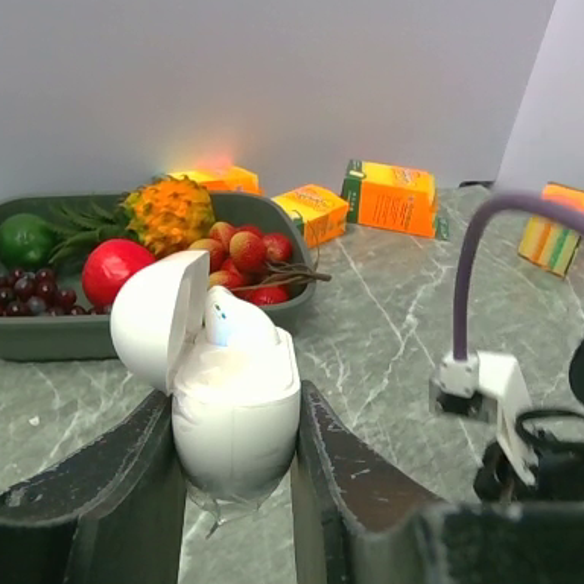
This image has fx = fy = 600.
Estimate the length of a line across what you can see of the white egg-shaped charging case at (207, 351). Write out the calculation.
Actual size ≈ 4.7 cm
Opposite edges: (157, 262), (279, 480)
Size in pixels = √((279 - 157)² + (480 - 262)²) = 250 px
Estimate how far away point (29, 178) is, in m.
0.71
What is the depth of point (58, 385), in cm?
54.4
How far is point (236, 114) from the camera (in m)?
0.78
